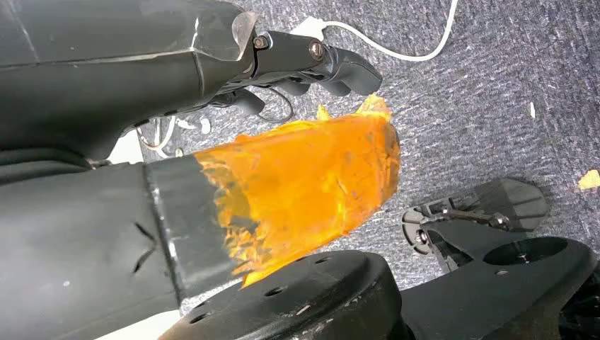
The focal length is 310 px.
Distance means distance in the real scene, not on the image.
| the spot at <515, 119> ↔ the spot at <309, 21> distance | 42 cm |
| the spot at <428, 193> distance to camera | 54 cm |
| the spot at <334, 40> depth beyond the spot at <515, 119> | 15 cm |
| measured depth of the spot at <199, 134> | 86 cm |
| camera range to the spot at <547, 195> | 44 cm |
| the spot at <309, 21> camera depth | 62 cm |
